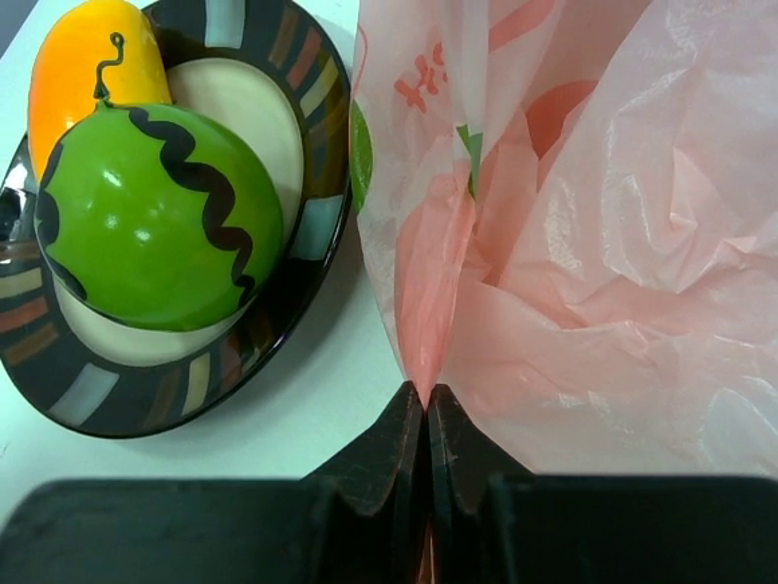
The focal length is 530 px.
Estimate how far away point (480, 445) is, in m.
0.10
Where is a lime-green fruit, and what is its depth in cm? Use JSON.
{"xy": [154, 222], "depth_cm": 16.1}
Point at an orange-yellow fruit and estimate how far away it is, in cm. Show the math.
Position in the image: (85, 62)
Edges: (28, 111), (153, 36)
Span in pixels = √((153 − 28)² + (111 − 36)²) = 146 px
Actual span ≈ 6.5 cm
Distance from the camera = focal length × actual span / span in pixels = 530 × 6.5 / 146 = 23.6 cm
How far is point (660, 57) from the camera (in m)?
0.19
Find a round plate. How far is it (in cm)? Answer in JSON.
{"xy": [289, 289], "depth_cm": 20.7}
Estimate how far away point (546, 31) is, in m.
0.19
